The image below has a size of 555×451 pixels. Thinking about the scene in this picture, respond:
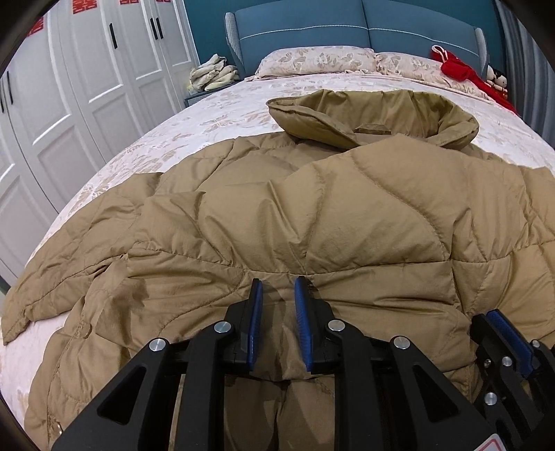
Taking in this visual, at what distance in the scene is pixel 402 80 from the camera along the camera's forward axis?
65.7cm

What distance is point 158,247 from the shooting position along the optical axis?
0.118 m

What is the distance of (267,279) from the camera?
4.49 inches

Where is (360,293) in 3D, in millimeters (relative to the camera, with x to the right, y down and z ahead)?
(40, 30, 97)

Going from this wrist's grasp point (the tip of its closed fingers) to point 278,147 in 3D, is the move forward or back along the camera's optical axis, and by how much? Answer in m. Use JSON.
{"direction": "forward", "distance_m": 0.073}

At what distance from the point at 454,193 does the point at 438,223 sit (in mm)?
20

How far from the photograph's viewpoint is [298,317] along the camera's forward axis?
0.088 m

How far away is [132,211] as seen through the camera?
17.8 cm

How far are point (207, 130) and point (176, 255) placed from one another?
35.0 cm

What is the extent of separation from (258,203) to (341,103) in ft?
0.629

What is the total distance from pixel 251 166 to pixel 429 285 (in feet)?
0.523

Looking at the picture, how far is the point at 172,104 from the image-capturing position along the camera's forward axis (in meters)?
1.218

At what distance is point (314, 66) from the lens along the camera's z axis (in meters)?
0.813

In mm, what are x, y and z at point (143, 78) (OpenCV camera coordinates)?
(-869, -990, 898)

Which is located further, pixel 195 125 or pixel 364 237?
pixel 195 125

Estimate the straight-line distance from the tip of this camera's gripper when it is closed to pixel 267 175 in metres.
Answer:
0.085

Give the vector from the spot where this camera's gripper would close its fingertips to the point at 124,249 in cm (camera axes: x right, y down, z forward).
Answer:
(-12.2, -2.2, 0.7)

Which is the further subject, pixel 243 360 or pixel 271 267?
pixel 271 267

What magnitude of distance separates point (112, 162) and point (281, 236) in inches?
21.03

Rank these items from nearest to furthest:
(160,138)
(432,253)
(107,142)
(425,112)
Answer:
(432,253) → (425,112) → (160,138) → (107,142)

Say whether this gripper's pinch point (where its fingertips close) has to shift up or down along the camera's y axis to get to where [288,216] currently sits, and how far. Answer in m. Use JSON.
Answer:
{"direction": "up", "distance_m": 0.044}

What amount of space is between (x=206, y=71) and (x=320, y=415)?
1.742 meters

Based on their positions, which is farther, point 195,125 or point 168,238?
point 195,125

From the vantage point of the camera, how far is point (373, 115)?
21.6cm

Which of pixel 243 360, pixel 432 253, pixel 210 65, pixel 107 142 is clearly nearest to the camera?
pixel 243 360

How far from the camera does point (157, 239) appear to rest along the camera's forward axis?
12.0 centimetres

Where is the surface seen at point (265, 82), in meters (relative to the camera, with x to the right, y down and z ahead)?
(-0.065, -0.701, 0.817)
